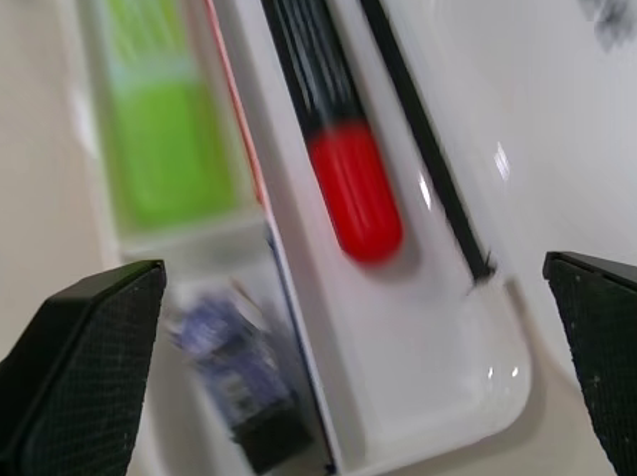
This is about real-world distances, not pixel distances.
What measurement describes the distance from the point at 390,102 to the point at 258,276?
6.2 centimetres

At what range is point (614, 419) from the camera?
0.082 m

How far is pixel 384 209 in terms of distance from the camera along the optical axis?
14.1 cm

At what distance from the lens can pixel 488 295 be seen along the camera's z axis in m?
0.143

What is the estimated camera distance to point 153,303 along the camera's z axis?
97 millimetres

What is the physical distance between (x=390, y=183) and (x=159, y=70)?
0.070m

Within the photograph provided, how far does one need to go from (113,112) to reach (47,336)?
94mm

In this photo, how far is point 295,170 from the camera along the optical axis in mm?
152

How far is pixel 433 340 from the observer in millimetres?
141

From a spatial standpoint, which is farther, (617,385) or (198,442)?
(198,442)

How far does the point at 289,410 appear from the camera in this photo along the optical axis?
12.7cm

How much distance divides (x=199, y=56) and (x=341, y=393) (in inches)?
3.87

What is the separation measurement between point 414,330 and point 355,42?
0.277ft

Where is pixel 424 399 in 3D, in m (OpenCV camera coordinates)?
(0.025, 0.039, 0.136)

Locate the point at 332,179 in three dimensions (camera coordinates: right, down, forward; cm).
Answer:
(0.4, -1.5, 14.3)

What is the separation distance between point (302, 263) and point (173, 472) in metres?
0.059

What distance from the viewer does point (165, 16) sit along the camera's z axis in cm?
15.7

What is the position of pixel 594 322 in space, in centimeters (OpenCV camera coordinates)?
(4.3, 1.3, 8.8)

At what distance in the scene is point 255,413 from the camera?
0.127m

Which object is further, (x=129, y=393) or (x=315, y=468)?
(x=315, y=468)
